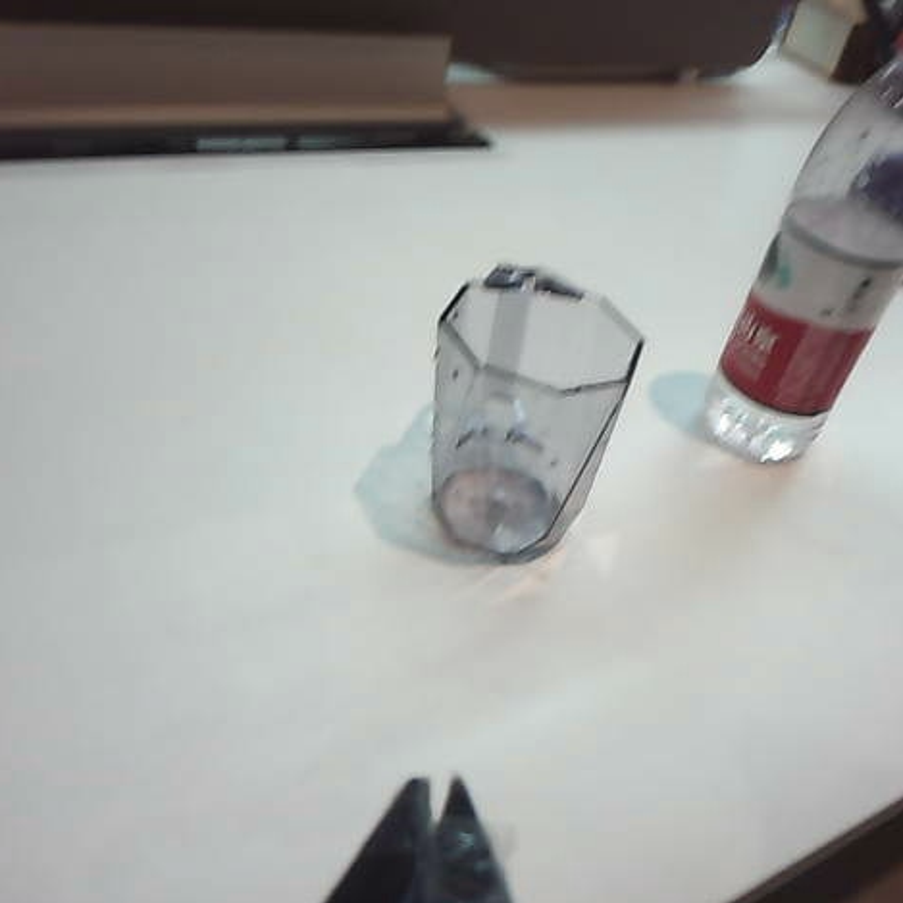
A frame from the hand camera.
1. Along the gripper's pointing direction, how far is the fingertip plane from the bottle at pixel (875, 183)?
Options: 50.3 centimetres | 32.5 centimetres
32.5 centimetres
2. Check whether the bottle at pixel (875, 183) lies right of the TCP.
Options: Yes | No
Yes
